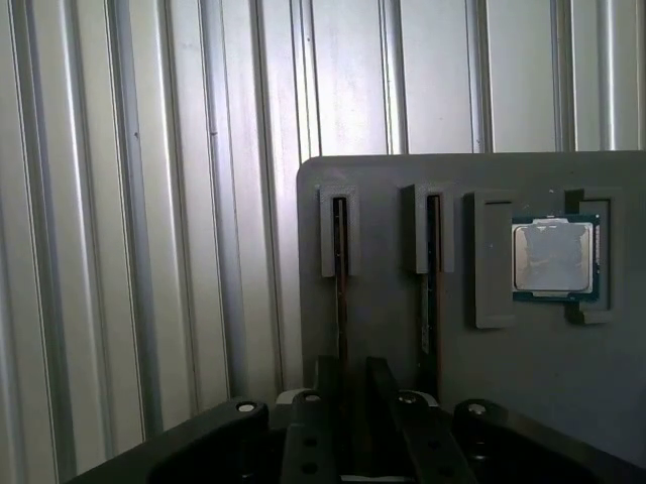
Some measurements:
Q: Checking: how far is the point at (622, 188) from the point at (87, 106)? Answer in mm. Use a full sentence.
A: Taking depth into account, the point at (622, 188) and the point at (87, 106) are 240 mm apart.
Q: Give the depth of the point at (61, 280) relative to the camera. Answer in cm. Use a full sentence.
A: From the viewpoint of this photo, the point at (61, 280) is 17.7 cm away.
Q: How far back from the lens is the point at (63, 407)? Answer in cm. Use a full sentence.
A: The z-distance from the camera to the point at (63, 407) is 18.0 cm.
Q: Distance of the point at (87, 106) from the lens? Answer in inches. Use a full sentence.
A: From the lens, the point at (87, 106) is about 6.9 in away.
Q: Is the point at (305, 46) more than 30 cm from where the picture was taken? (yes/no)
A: no
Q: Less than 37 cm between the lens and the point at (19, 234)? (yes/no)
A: yes
